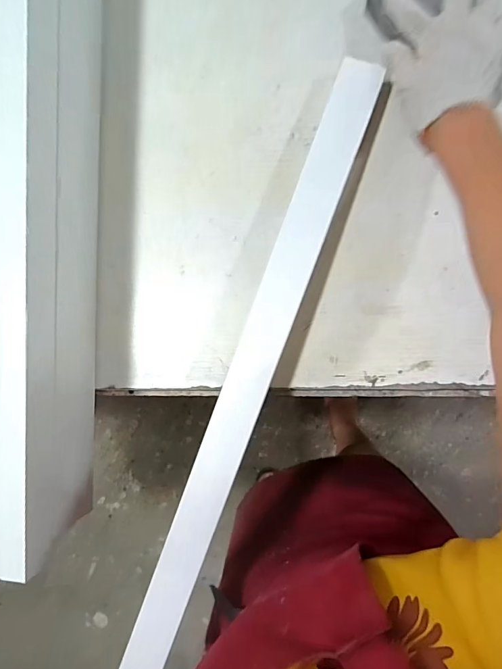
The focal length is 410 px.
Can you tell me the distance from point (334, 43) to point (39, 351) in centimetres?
45.4

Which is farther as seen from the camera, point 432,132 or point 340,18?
point 340,18

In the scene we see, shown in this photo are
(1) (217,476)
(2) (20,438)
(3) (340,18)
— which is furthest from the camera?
(3) (340,18)

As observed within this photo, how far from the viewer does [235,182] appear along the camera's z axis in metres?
0.518

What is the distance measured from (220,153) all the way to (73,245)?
20.3 cm

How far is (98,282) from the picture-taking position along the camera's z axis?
518 mm

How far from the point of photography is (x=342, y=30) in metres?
0.515

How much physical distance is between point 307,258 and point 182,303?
6.17 inches

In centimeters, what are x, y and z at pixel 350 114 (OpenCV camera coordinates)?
(10.0, -21.3, 47.4)

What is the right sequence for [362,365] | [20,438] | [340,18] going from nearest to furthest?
[20,438]
[362,365]
[340,18]

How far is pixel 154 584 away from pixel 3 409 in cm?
24.1

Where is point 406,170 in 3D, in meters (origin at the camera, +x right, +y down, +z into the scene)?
(0.164, -0.163, 0.484)

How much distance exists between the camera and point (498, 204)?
0.343 meters

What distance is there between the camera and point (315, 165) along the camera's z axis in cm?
46.9

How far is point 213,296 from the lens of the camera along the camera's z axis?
0.503m

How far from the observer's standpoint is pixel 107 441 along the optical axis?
1.338m

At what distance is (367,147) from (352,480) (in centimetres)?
45.9

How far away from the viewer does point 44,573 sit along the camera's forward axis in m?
1.269

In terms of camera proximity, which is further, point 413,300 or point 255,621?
point 413,300

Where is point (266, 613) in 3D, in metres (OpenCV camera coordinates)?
(0.010, 0.189, 0.247)

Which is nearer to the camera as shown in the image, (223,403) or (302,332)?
(223,403)

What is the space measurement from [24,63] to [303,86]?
0.920 ft

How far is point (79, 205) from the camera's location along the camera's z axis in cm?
48.2
